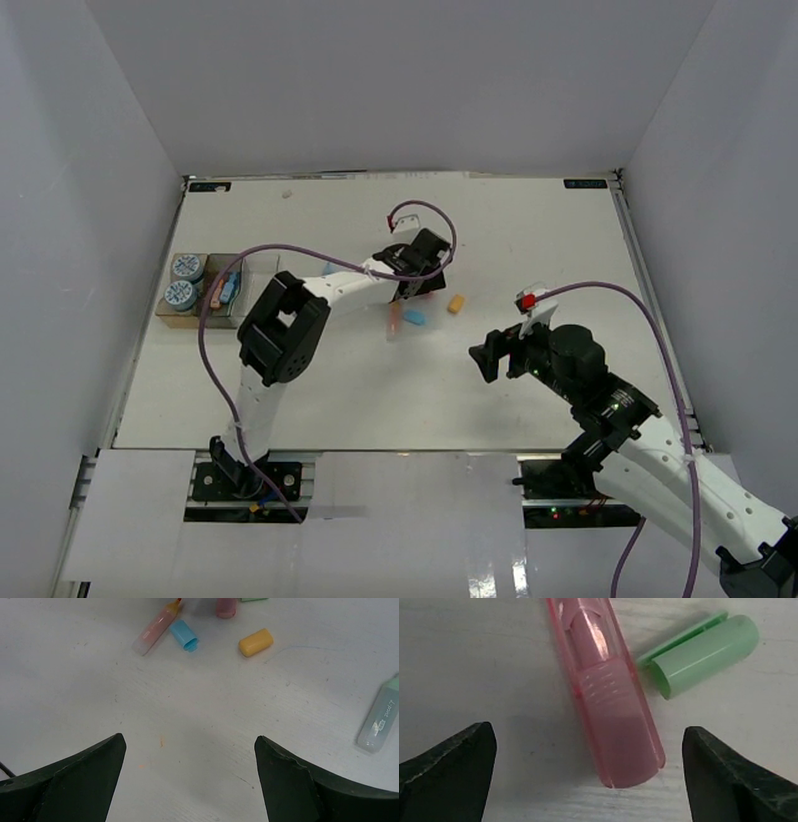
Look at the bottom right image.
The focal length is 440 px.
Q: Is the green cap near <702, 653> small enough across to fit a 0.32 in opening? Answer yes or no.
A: no
